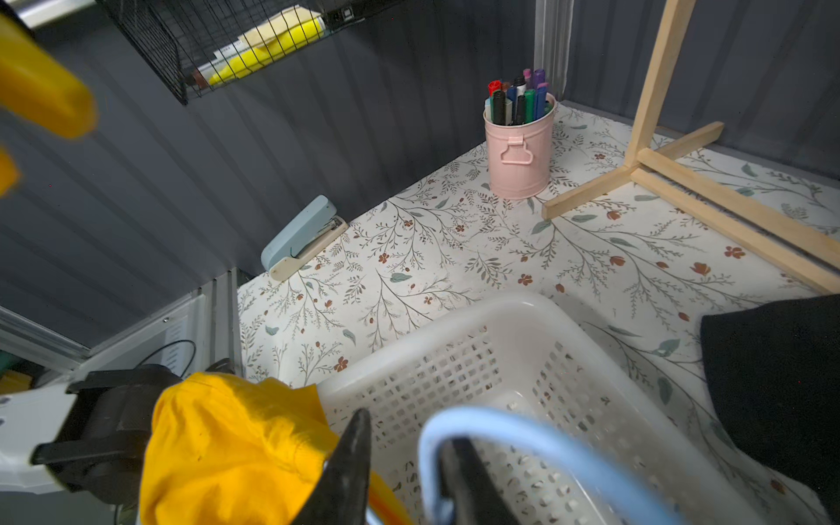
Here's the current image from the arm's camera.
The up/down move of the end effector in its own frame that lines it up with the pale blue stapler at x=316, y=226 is 8.6 centimetres down.
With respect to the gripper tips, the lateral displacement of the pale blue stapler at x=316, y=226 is 15.4 centimetres to the left.
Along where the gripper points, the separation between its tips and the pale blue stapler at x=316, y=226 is 39.1 centimetres.
